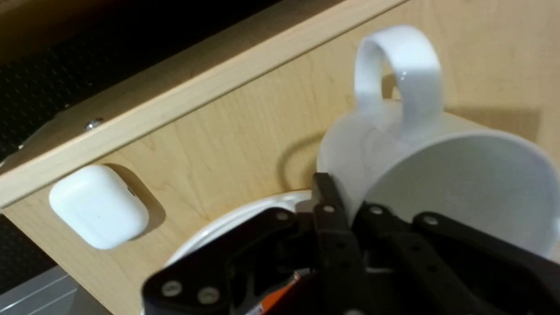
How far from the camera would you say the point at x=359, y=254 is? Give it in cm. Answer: approximately 9.4 cm
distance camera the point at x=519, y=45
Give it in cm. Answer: approximately 27.4 cm
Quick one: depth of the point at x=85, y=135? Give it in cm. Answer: approximately 20.9 cm
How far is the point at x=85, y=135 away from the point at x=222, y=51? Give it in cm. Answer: approximately 11.2 cm
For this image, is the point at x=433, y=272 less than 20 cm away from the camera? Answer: yes
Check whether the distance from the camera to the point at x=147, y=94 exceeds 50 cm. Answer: no
